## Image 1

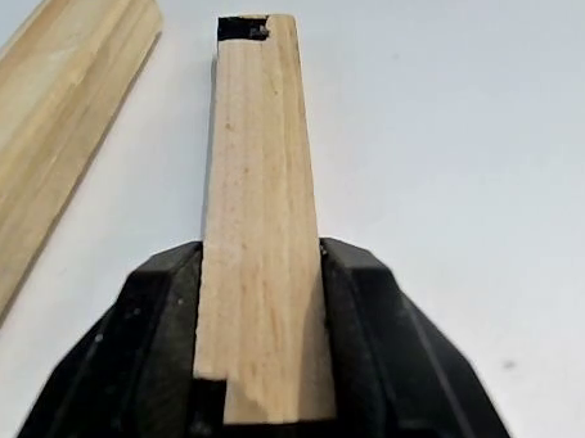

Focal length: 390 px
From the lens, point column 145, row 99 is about 5.7 inches away.
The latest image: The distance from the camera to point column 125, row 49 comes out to 5.5 inches.
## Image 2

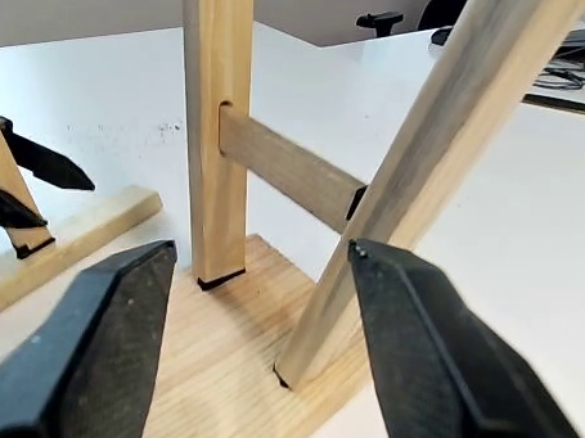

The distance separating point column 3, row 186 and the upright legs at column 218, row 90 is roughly 6.4 inches.
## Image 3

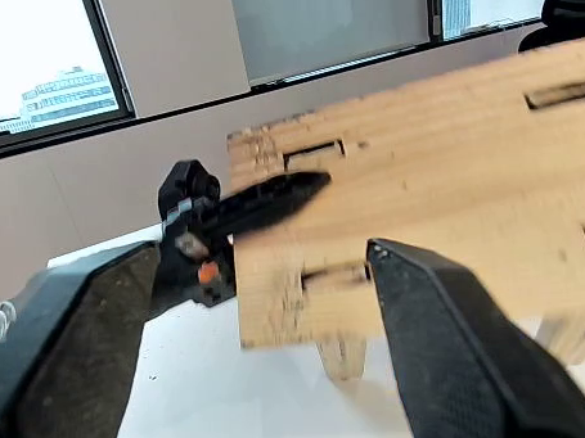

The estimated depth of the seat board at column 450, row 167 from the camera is 8.8 inches.
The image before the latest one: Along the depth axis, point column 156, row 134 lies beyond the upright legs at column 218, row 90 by 10.1 inches.
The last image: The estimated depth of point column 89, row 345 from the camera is 2.7 inches.
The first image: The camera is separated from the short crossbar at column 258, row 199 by 3.8 inches.
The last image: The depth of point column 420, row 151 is 9.2 inches.
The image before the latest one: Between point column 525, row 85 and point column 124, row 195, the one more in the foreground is point column 525, row 85.
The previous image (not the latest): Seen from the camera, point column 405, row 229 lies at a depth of 5.4 inches.
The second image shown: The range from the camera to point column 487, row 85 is 4.2 inches.
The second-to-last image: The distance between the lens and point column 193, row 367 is 8.5 inches.
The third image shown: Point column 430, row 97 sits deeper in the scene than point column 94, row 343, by 7.2 inches.
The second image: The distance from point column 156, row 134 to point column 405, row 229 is 15.9 inches.
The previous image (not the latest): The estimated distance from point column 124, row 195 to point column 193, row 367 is 7.5 inches.
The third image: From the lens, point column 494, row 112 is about 9.3 inches away.
